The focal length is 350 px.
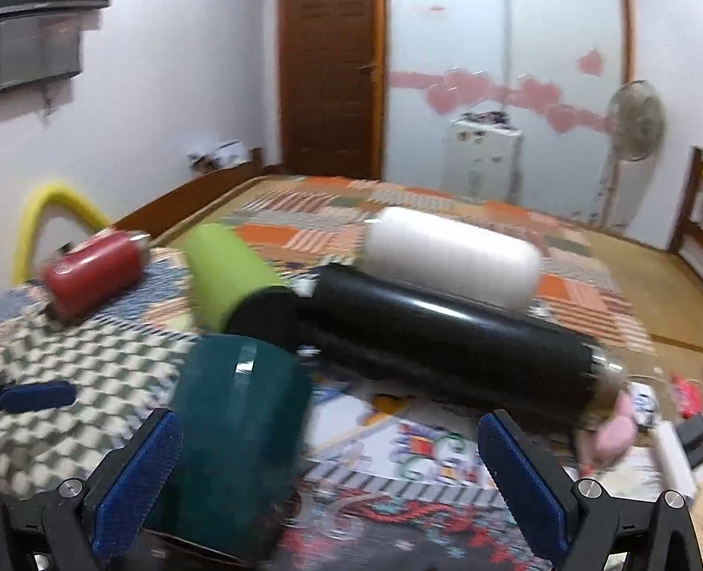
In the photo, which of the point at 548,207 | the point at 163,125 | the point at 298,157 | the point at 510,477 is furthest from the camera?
the point at 298,157

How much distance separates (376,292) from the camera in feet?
0.69

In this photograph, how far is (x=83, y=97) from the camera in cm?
96.8

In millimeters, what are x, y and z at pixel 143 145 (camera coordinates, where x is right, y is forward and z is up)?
(-995, 1411, 713)

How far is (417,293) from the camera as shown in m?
0.21

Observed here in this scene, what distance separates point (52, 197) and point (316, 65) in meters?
2.16

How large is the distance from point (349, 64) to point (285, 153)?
36.63 inches

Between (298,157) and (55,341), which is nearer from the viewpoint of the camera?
(55,341)

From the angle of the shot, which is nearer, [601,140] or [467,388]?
[467,388]

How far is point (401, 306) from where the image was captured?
0.20 meters

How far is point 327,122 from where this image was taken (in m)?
2.60

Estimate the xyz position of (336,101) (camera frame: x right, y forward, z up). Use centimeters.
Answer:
(-9.9, 249.6, 144.0)

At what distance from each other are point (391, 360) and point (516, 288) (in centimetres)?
9.9

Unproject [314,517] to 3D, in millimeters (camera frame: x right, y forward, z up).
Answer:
(-16, 142, -111)

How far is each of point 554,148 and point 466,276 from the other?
2.06 meters

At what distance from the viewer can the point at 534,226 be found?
1074mm

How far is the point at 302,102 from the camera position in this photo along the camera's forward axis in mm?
2551

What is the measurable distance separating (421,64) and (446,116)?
34.7 cm

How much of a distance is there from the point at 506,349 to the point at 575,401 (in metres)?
0.05

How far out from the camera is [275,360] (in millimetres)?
148

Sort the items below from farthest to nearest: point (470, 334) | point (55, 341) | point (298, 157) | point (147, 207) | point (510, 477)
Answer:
point (298, 157), point (147, 207), point (55, 341), point (470, 334), point (510, 477)

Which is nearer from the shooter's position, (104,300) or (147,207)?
(104,300)

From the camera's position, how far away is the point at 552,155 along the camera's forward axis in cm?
176.0
